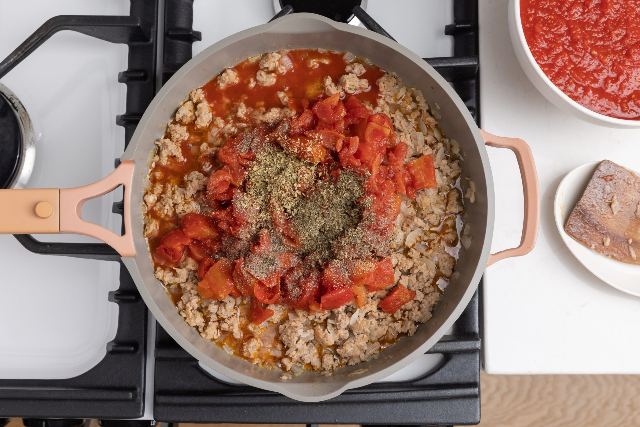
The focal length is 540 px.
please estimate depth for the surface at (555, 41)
42.5 cm

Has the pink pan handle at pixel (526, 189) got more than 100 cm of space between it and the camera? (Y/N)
N

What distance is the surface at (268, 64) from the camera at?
45.6 cm

